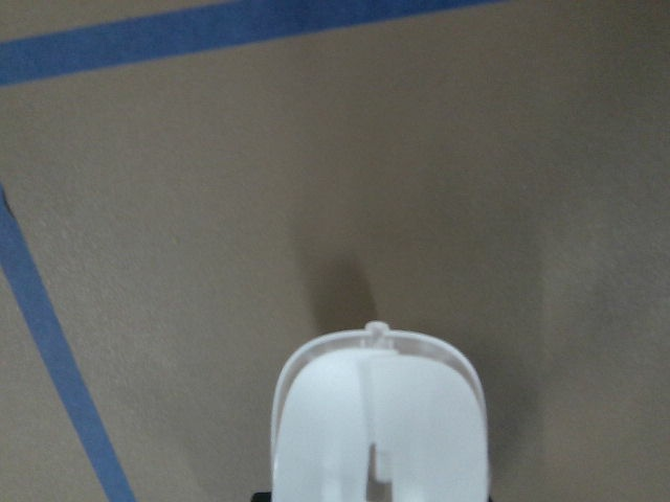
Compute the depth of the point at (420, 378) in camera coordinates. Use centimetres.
~14.3 cm

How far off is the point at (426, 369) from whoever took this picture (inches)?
~5.7 in

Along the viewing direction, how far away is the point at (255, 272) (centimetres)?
~15.5 cm

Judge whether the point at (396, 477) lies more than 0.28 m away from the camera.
No

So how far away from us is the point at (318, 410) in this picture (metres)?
~0.142 m

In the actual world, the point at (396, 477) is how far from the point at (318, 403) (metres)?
~0.031 m

